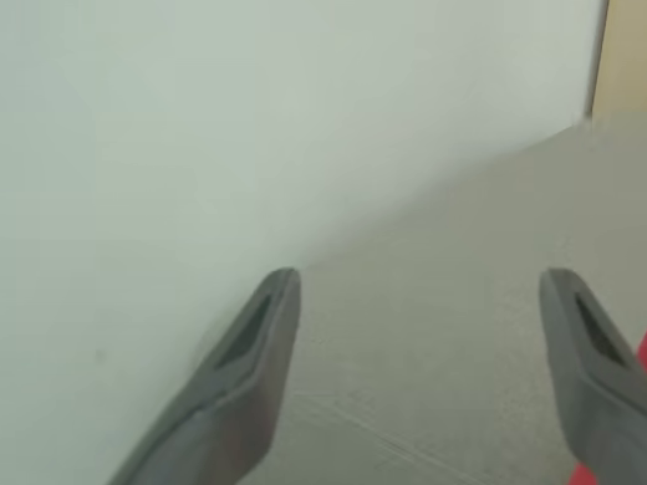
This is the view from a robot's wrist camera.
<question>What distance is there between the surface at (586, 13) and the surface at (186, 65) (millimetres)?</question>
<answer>About 1030 millimetres.</answer>
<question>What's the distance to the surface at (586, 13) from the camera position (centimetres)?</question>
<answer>About 128.4 centimetres.</answer>
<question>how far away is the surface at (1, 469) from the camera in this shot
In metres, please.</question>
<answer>About 0.599 metres.</answer>
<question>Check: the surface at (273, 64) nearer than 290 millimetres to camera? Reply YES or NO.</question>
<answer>NO.</answer>
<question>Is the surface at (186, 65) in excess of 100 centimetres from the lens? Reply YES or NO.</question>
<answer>NO.</answer>
